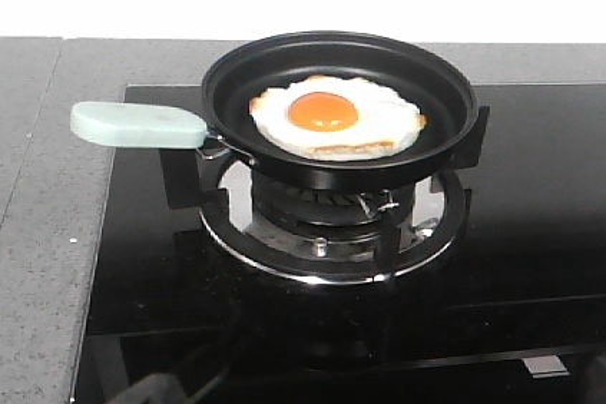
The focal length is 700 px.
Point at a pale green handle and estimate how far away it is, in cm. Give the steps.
Location: (125, 125)
Opposite edges: (70, 123), (206, 127)
Size in the image = sqrt((206 - 70)^2 + (127 - 123)^2) = 136 px
Actual size ≈ 6.2 cm
Depth = focal length * actual size / size in the image = 700 * 6.2 / 136 = 31.9 cm
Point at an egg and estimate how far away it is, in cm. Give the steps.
Location: (323, 118)
Opposite edges: (252, 118), (424, 118)
Size in the image = 424 - 252 = 172 px
Actual size ≈ 10.4 cm
Depth = focal length * actual size / size in the image = 700 * 10.4 / 172 = 42.3 cm
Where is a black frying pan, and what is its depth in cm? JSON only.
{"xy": [278, 60], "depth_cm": 46.8}
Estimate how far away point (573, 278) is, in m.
0.443
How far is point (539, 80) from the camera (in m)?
0.668
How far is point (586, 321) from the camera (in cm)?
41.5
